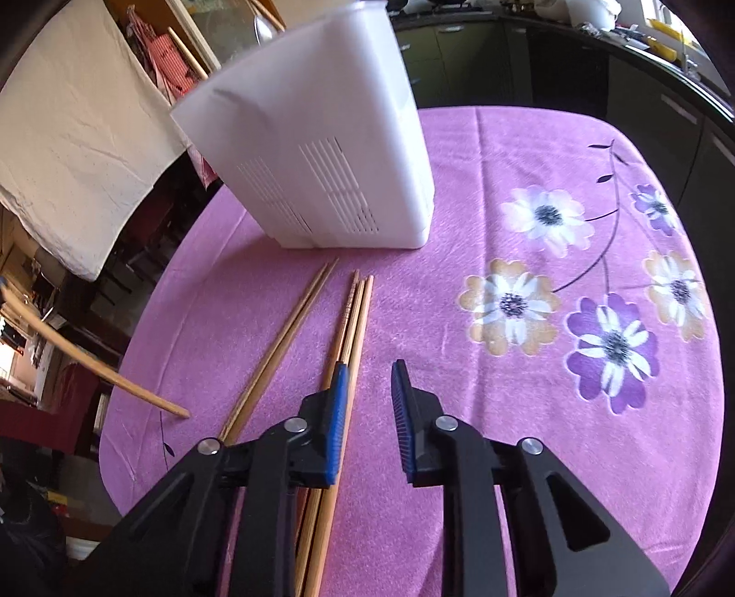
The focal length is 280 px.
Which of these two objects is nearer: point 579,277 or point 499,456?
point 499,456

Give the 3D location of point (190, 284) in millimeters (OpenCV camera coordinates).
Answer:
(-199, -22, 279)

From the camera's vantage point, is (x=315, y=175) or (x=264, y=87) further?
(x=315, y=175)

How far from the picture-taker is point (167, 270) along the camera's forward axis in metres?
0.322

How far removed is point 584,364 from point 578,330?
2.1cm

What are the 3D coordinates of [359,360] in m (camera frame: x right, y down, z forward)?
(-0.003, 0.034, 0.166)

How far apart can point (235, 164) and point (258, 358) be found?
0.136 m

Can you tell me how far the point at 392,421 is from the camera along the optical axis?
14.2 cm

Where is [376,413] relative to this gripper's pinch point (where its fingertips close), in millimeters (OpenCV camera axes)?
(5, 24, 18)

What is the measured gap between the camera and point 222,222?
32.6 cm

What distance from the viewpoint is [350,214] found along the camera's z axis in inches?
6.97

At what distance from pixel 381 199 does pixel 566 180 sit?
6.80 inches

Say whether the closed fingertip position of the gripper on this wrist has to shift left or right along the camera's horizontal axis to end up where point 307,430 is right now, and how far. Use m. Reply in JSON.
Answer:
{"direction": "left", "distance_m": 0.018}

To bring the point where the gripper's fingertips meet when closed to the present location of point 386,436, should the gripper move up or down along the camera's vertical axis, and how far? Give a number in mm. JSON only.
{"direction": "down", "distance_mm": 35}

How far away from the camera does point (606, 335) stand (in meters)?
0.119

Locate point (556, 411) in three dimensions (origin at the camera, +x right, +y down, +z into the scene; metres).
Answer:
(0.098, 0.056, 0.113)

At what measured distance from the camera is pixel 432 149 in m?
0.254

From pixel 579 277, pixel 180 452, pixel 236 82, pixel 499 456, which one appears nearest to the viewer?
pixel 499 456

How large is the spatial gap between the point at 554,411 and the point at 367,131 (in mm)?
167

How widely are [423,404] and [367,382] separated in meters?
0.070

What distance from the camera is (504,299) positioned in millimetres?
154

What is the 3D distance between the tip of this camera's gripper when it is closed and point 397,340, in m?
0.043

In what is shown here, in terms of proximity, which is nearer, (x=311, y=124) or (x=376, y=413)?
(x=311, y=124)

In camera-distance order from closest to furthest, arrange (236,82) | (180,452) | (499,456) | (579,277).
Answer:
(499,456) < (236,82) < (579,277) < (180,452)

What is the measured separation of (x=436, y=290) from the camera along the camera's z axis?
173 millimetres

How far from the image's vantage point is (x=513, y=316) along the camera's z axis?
0.484 feet

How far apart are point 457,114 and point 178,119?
31.3cm
